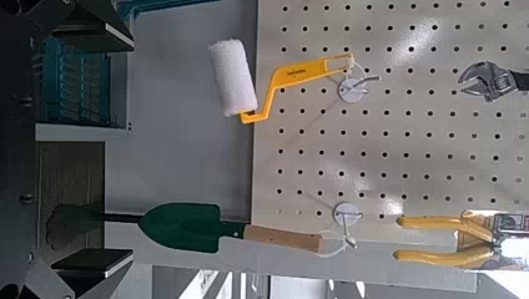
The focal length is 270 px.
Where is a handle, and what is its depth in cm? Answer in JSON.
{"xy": [295, 239], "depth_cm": 29.8}
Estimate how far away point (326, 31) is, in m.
0.376
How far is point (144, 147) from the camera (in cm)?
44.4
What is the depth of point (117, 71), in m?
0.265
